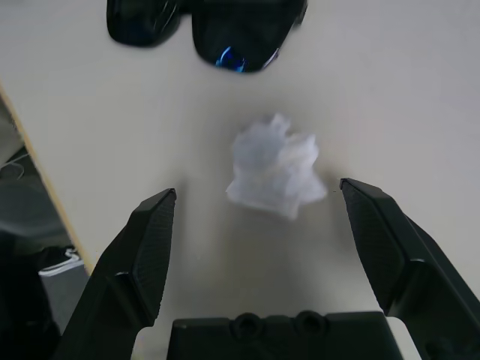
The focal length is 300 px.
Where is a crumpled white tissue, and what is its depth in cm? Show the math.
Pixel: (274, 166)
Opposite edges: (233, 151), (317, 176)
Span in pixels = sqrt((317 - 233)^2 + (176 - 151)^2) = 88 px
Actual span: about 4.8 cm
Distance = focal length * actual span / span in pixels = 300 * 4.8 / 88 = 16.4 cm
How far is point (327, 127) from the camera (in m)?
0.163
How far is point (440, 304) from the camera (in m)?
0.071
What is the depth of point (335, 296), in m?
0.133
